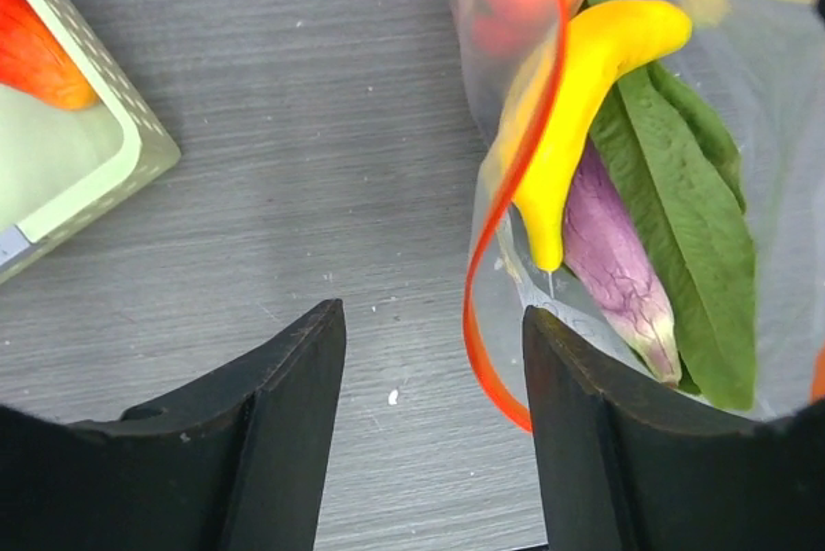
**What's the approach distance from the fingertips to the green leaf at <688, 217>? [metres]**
roughly 0.078 metres

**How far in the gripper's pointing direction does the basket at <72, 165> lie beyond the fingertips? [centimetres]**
roughly 14.5 centimetres

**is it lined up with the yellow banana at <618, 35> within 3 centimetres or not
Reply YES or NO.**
NO

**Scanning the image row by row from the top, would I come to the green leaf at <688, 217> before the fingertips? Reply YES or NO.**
YES

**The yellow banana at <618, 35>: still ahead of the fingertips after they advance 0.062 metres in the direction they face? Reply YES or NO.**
YES

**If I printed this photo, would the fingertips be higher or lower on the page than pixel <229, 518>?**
higher

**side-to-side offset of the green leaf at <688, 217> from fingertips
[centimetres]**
10.9 centimetres to the right

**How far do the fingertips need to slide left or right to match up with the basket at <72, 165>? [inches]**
8.1 inches to the left

